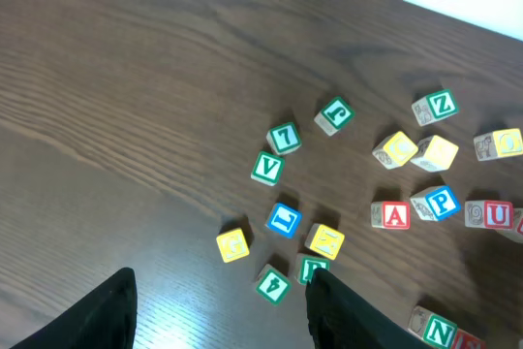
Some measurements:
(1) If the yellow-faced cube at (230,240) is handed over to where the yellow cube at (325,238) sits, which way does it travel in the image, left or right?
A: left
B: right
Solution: B: right
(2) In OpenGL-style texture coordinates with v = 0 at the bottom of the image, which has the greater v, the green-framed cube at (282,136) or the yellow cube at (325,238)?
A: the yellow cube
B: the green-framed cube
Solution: B: the green-framed cube
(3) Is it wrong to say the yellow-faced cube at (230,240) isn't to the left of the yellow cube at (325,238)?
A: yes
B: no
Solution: A: yes
